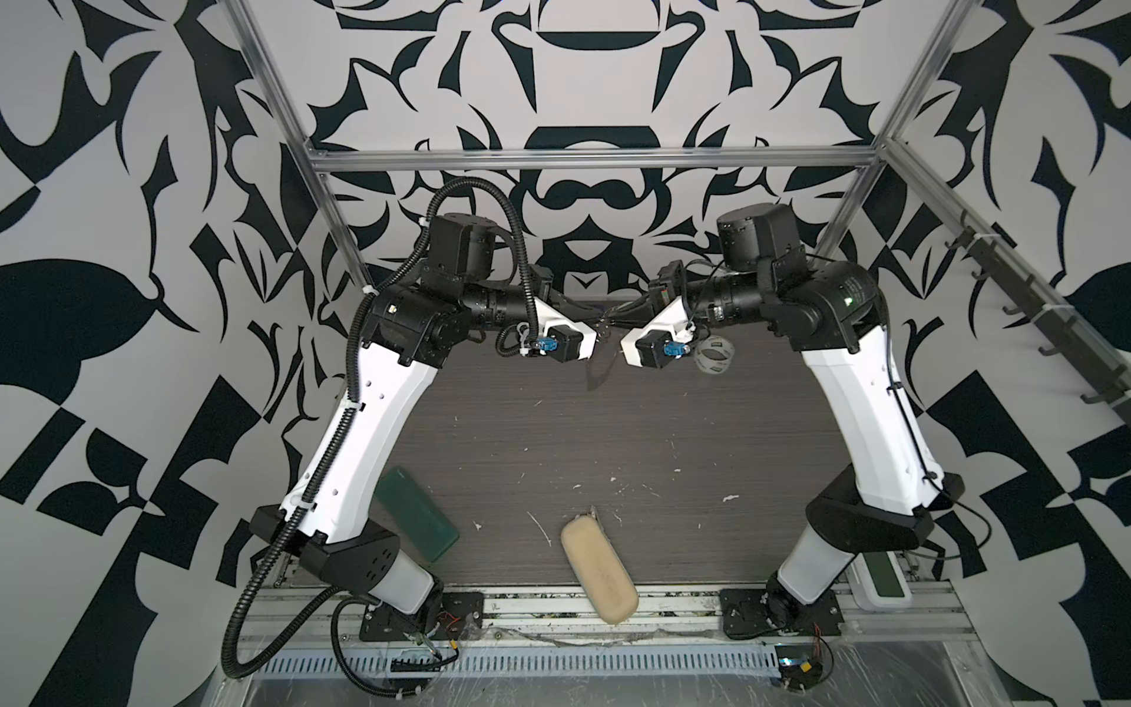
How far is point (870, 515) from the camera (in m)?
0.45
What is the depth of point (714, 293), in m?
0.48
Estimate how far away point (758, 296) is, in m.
0.46
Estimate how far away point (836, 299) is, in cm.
39.2
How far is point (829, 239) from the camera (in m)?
1.10
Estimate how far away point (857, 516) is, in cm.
45.6
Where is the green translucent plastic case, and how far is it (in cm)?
(417, 513), 85.3 cm
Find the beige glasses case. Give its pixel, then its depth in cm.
(599, 568), 76.6 cm
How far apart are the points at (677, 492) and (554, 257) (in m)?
0.64
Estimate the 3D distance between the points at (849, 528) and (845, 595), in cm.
44.2
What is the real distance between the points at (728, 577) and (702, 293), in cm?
58.1
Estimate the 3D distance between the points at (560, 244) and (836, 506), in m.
0.84
